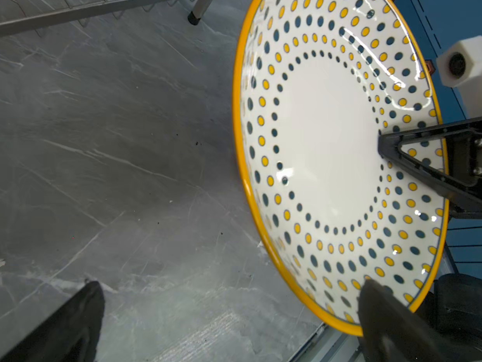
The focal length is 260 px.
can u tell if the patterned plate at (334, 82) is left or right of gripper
right
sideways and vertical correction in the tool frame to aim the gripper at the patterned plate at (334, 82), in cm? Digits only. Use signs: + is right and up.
(7.7, 4.1)
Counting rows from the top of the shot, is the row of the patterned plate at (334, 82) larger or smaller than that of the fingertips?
smaller
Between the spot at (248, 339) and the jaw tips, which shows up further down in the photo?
the spot at (248, 339)
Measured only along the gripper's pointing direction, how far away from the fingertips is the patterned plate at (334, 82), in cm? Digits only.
13.0
